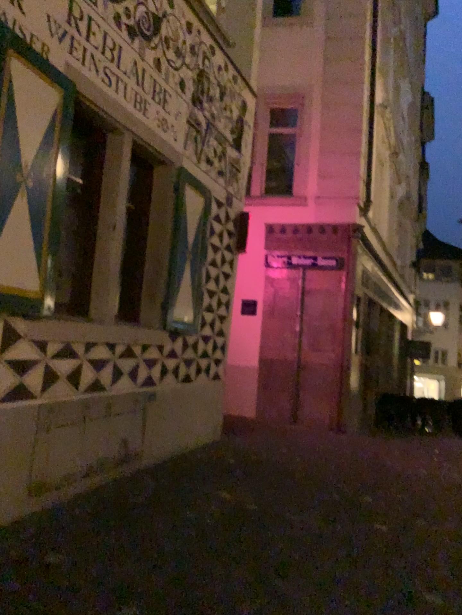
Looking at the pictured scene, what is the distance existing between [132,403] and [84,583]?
208 centimetres

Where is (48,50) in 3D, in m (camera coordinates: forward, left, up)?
(3.32, 1.17, 1.61)

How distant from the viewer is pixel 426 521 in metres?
3.82

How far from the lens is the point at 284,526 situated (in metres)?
3.56

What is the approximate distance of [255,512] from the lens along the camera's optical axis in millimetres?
3787

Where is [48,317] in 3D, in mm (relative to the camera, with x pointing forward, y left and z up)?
(3312, 1168, -105)

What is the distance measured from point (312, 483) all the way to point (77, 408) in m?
2.36

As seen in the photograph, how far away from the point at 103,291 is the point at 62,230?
0.85 meters

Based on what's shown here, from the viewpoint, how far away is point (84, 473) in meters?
3.85

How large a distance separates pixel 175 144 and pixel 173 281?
129cm

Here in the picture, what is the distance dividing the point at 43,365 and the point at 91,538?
3.69 ft

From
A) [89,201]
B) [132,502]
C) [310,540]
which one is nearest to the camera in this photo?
[310,540]

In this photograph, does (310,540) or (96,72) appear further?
(96,72)

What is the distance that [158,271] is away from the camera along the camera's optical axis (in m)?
4.89

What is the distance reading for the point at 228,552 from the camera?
3.03m

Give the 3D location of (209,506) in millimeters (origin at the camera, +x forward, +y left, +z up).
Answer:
(3803, 153, -1521)

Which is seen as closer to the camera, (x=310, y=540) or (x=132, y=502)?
(x=310, y=540)

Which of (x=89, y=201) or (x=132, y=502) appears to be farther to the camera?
(x=89, y=201)

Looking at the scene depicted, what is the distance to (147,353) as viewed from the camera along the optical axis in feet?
15.5

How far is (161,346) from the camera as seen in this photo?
16.3ft

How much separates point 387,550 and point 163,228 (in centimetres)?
325

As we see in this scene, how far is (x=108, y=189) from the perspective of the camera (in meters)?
4.27

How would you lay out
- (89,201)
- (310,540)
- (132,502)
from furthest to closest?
(89,201) → (132,502) → (310,540)
